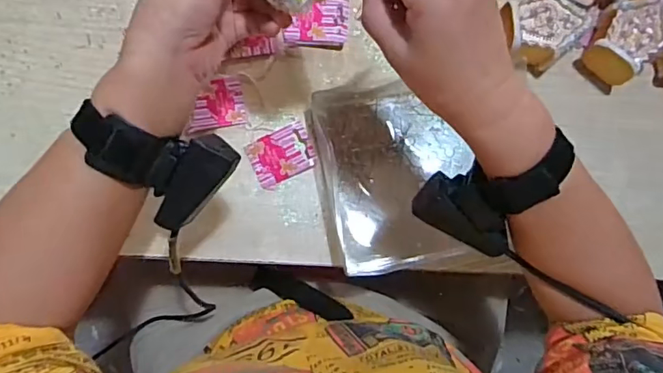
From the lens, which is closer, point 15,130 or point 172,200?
point 172,200

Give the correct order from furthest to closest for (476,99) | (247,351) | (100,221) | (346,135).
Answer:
(346,135), (247,351), (100,221), (476,99)

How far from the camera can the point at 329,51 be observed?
20.16 inches

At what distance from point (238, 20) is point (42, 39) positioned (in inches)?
9.03

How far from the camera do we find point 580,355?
0.34 meters

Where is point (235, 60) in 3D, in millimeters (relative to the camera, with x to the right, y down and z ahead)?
(-92, -121, 502)

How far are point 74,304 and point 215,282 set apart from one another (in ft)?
0.91

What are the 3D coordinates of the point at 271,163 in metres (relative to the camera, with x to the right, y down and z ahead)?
(-0.057, -0.021, 0.492)

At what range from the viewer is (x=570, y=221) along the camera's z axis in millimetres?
349

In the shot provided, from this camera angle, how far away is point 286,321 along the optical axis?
1.752ft

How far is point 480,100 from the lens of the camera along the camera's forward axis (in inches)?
11.77

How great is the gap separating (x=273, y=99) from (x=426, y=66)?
23.9cm

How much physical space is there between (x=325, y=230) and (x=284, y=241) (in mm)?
40

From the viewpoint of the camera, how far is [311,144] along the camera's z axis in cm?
49.4

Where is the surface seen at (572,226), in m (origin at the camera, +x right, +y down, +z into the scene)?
(0.166, 0.027, 0.348)

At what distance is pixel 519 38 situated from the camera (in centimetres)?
48.4

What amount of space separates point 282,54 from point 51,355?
32.9 cm

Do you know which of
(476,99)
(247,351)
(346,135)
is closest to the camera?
(476,99)

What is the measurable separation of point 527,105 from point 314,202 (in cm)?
23.6

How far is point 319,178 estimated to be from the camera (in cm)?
49.5

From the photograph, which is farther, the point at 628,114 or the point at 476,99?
the point at 628,114

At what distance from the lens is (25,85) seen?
0.49 m
